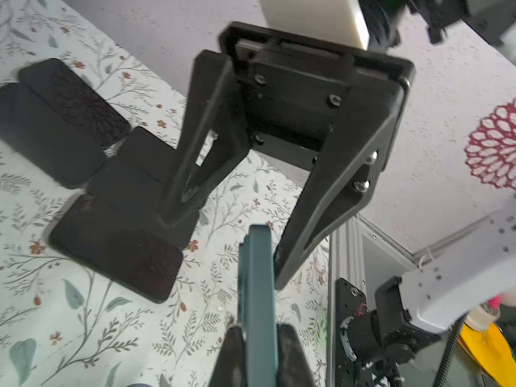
In camera coordinates, the black phone seen at 98,235 has a depth of 376 millimetres.
From one end to the other, the black phone seen at 98,235 is roughly 147 millimetres.
